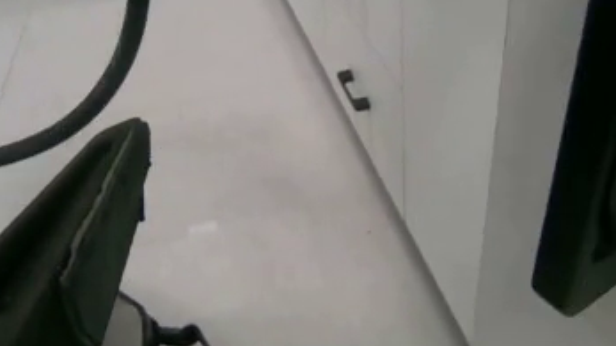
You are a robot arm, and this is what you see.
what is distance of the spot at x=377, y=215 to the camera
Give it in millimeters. roughly 956 mm
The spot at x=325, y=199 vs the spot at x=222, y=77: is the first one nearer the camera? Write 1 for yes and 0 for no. 1
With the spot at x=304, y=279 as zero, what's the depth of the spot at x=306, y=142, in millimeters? roughly 245 mm
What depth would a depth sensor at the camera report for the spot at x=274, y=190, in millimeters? roughly 1032 mm
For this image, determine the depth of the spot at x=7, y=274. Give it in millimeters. roughly 81 mm
